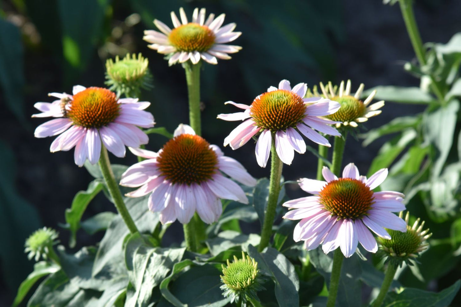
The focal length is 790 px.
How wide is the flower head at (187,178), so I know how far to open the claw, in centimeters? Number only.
7.6
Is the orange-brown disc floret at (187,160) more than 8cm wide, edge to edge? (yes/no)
no
